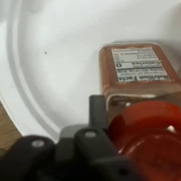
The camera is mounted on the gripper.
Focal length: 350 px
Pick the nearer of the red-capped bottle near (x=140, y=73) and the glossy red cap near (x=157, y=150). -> glossy red cap
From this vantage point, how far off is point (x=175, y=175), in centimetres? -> 14.7
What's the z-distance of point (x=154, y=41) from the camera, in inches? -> 9.8
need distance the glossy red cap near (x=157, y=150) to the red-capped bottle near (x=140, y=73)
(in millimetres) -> 51
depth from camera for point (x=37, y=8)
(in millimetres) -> 242
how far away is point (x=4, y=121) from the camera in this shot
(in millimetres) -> 282
